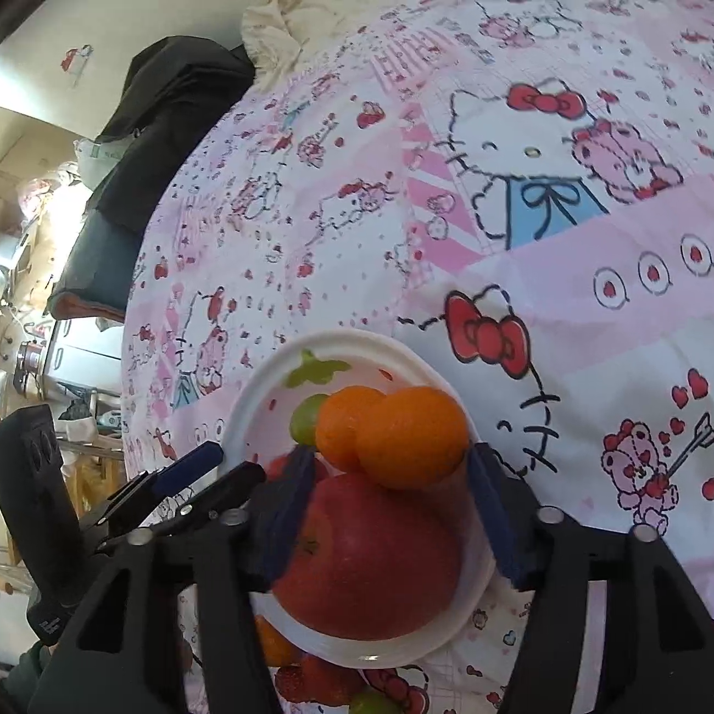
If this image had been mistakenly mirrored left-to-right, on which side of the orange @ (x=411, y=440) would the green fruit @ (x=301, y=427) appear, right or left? Right.
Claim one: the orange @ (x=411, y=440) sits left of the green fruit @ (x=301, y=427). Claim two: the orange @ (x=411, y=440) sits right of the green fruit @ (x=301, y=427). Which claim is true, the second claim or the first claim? The second claim.
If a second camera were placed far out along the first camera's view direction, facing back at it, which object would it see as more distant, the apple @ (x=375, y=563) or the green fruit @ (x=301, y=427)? The apple.
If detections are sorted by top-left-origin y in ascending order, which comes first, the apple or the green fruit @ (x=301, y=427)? The green fruit.
